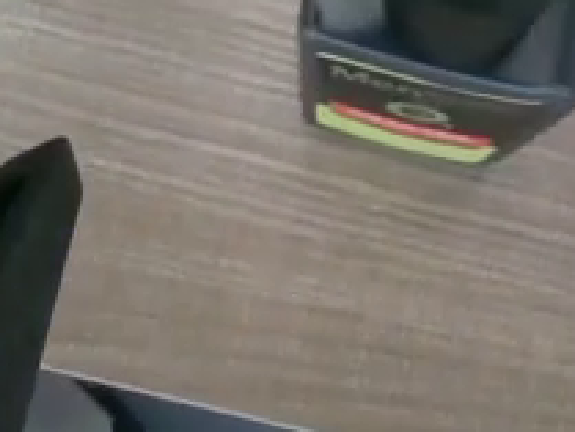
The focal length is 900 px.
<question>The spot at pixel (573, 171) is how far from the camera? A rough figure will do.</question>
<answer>roughly 12 inches</answer>
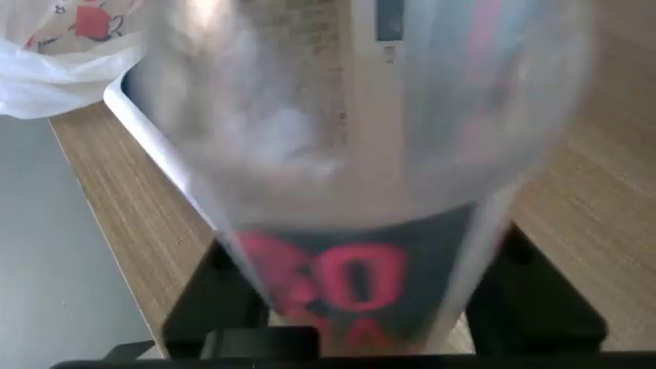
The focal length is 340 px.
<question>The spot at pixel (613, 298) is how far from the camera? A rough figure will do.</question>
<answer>roughly 7 inches</answer>
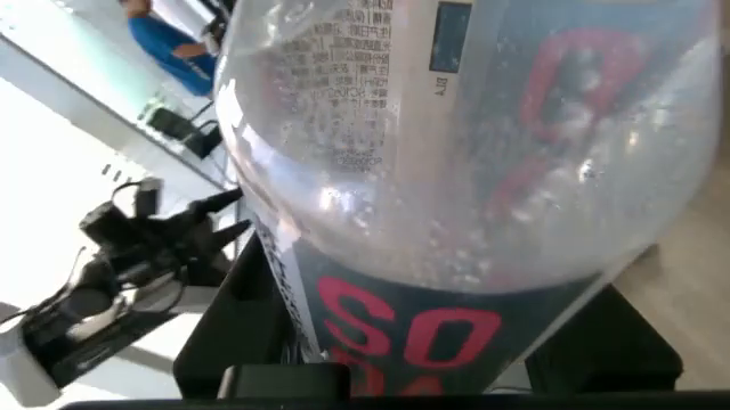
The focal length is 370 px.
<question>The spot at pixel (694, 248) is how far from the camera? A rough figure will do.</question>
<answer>roughly 15 inches</answer>
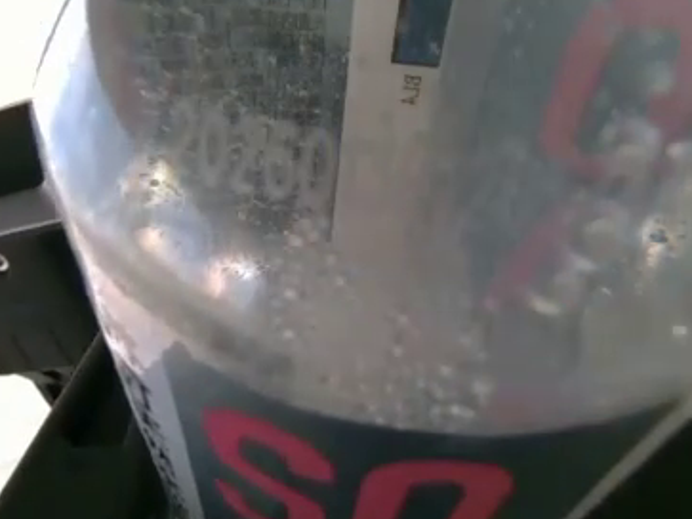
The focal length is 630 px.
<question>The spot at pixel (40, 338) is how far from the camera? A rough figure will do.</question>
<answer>roughly 11 inches</answer>
